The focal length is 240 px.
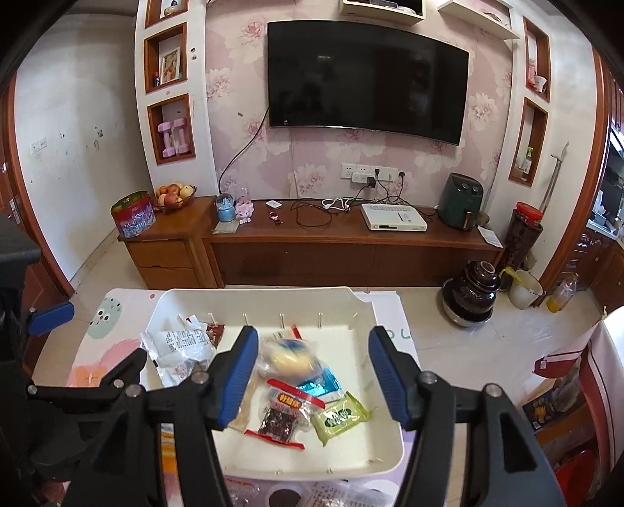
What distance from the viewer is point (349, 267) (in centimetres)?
125.6

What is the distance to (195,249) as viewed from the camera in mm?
1056

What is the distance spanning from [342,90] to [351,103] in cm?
8.7

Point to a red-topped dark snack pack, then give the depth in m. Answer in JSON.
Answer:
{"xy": [283, 415], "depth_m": 0.254}

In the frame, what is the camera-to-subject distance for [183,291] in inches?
12.76

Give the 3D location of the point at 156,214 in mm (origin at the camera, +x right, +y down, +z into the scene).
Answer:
(-868, -303, 1094)

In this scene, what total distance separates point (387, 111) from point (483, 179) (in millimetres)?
839

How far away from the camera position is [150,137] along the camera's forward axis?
3.240ft

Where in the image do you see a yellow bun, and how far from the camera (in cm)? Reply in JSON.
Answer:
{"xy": [289, 357], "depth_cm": 29.7}

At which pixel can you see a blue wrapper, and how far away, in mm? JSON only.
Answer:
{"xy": [320, 384], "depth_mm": 289}

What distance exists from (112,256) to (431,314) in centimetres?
255.8

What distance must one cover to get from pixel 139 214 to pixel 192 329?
978 mm

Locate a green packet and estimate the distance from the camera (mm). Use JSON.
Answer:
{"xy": [339, 417], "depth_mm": 254}

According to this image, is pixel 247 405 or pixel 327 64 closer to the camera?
pixel 247 405

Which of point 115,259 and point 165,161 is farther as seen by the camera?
point 115,259

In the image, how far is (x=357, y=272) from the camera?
50.43 inches

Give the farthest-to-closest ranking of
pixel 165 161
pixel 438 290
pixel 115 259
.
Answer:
pixel 115 259 > pixel 438 290 > pixel 165 161

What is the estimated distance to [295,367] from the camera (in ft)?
0.941

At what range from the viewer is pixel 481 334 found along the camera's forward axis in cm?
108.9

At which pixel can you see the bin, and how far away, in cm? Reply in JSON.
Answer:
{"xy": [390, 441], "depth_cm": 18.9}

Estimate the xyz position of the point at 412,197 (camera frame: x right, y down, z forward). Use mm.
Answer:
(630, -456, 1380)

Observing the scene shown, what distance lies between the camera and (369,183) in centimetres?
129.3
